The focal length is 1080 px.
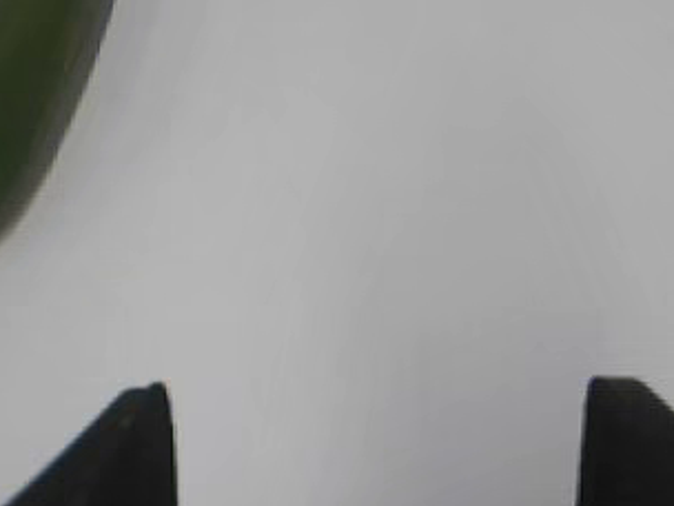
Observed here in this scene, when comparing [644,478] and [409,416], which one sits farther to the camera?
[409,416]

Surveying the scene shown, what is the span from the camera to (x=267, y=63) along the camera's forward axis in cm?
44.9

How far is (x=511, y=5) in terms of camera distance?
1.514 ft

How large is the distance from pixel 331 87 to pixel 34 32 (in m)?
0.115

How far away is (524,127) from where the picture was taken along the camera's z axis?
0.425m

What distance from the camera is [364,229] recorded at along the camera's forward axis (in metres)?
0.402

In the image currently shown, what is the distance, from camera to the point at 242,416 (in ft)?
1.191

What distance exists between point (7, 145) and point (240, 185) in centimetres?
8.4

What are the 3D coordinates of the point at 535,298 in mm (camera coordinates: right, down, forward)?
(70, 16, 382)

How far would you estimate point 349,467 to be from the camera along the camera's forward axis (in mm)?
352

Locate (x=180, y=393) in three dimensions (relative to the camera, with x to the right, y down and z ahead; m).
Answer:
(-0.052, 0.047, 0.368)

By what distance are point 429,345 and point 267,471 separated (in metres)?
0.070

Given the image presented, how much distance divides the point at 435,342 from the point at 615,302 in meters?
0.066

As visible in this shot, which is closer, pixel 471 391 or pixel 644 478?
pixel 644 478

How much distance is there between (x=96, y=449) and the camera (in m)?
0.101

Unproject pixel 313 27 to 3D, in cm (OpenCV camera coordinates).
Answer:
(-1.0, -9.5, 45.9)

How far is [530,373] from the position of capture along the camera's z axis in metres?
0.367

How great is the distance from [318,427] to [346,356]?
27 millimetres

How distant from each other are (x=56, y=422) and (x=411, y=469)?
0.386ft

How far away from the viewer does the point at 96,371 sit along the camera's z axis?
375mm
